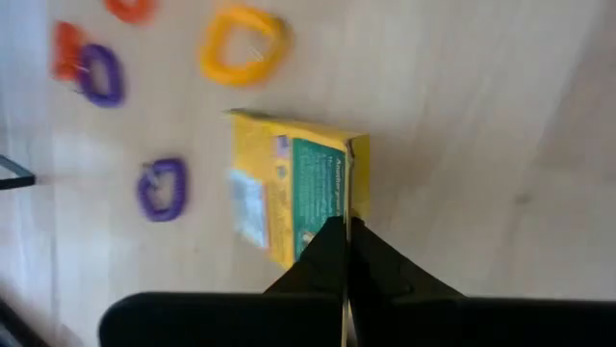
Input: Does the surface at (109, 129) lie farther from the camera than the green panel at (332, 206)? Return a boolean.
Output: True
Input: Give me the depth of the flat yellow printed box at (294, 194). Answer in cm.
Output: 12.0 centimeters
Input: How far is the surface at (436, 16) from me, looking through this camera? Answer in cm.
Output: 10.2 centimeters
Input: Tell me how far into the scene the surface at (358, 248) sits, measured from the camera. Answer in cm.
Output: 8.1 centimeters
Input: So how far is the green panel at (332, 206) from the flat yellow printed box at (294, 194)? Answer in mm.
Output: 19 millimeters
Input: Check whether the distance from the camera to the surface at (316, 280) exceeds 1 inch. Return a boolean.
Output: True
